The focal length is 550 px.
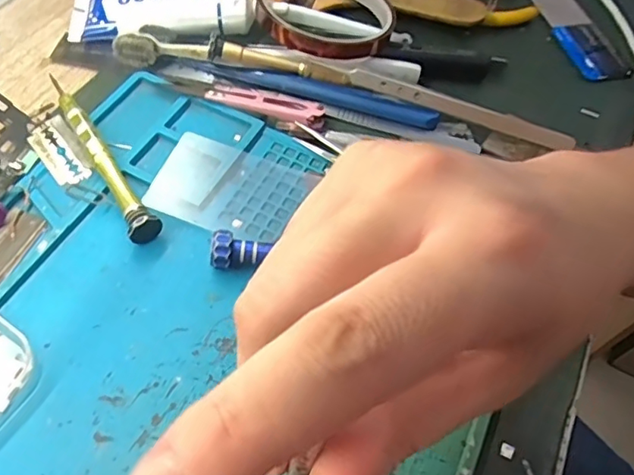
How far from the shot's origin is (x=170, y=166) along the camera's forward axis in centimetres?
28.1

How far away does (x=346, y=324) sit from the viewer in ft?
0.319

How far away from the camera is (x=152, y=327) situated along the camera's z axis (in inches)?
9.33

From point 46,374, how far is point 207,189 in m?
0.115

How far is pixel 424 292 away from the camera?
0.104m

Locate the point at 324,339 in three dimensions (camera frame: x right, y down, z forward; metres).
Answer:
(0.001, 0.018, 0.095)

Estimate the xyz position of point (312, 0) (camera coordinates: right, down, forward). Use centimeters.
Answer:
(-0.4, -16.2, 37.7)

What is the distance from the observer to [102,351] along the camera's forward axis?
0.748 ft

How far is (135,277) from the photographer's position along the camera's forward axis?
0.250 metres

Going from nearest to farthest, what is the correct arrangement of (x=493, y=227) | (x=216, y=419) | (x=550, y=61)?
(x=216, y=419) < (x=493, y=227) < (x=550, y=61)

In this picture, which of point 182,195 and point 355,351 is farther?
point 182,195

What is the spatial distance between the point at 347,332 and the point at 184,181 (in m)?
0.201

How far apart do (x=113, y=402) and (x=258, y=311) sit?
0.130 meters

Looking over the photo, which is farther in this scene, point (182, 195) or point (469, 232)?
point (182, 195)

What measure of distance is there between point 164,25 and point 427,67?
165mm

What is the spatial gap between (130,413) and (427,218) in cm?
15.6

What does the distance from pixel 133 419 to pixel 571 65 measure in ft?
1.115

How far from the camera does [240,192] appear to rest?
284mm

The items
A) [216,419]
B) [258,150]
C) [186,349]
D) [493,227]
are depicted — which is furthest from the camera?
[258,150]

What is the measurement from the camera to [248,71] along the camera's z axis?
0.329m

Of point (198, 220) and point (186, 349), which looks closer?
point (186, 349)

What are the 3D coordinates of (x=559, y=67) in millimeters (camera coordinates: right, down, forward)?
(156, -111, 372)

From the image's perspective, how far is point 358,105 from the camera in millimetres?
322
